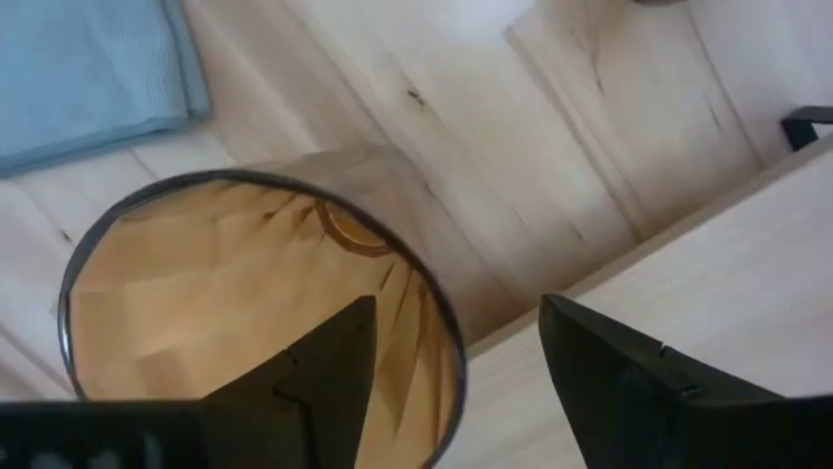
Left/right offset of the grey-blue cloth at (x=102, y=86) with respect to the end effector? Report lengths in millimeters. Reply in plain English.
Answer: Lining my fingers up with the grey-blue cloth at (x=102, y=86) takes a sideways move of 171 millimeters to the left.
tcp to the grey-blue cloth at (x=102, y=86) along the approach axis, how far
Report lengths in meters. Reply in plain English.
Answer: Along where the gripper points, the separation between its tips and the grey-blue cloth at (x=102, y=86) is 0.129 meters.
